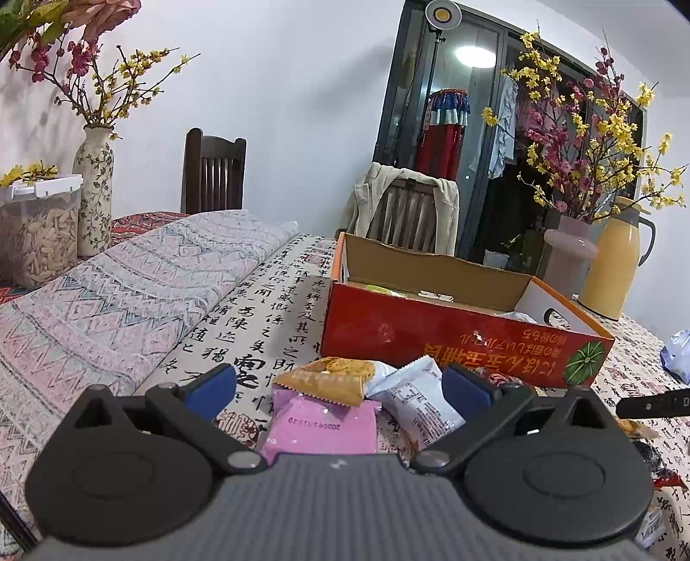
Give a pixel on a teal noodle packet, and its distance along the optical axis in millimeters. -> not in view
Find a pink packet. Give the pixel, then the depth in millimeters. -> (319, 427), 174 millimetres
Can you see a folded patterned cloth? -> yes
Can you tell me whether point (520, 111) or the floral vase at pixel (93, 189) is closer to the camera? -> the floral vase at pixel (93, 189)
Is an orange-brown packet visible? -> yes
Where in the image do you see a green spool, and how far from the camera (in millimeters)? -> no green spool in this image
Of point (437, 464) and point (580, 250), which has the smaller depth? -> point (437, 464)
